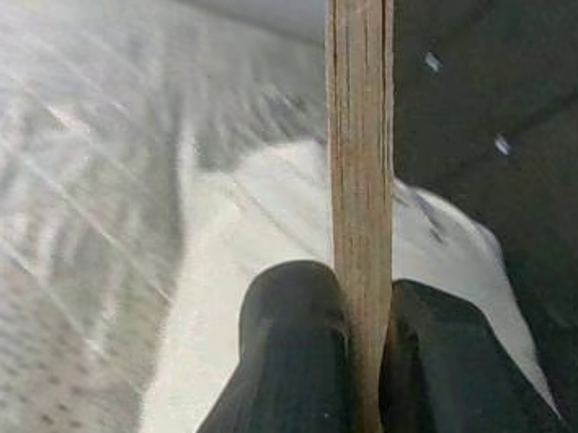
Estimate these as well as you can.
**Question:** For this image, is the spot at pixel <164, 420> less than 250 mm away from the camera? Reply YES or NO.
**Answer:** NO

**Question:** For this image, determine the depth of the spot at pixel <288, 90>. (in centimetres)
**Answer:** 111.5

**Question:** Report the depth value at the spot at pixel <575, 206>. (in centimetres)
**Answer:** 61.9

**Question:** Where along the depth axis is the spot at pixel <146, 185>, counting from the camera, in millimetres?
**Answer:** 764

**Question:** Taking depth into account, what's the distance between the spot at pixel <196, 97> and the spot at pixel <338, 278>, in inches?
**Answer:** 36.1

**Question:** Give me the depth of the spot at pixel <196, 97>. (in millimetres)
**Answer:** 983

